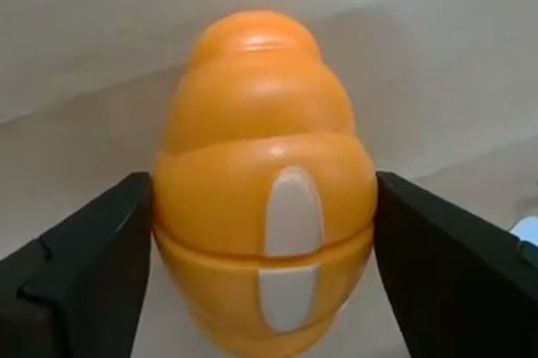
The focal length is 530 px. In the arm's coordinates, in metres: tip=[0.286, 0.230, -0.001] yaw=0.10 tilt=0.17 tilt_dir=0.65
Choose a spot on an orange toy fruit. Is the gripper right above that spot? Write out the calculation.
Orange toy fruit: at (264, 170)
Spot straight below the gripper: (271, 201)
Error right in the picture ~ -0.007 m
Error up in the picture ~ 0.015 m
Picture right, in the arm's axes = (cos(yaw), sin(yaw)) = (cos(0.10), sin(0.10)) = (0.995, 0.100)
Picture up, in the arm's axes = (-sin(yaw), cos(yaw)) = (-0.100, 0.995)
Move = error right * picture right + error up * picture up = -0.007 * (0.995, 0.100) + 0.015 * (-0.100, 0.995) = (-0.008, 0.014) m
Goal = tip + move = (0.286, 0.230) + (-0.008, 0.014) = (0.278, 0.244) m
Distance to move = sqrt((-0.008)**2 + 0.014**2) = 0.016 m
Lined up (within 0.02 m)? 0.016 < 0.02, so yes
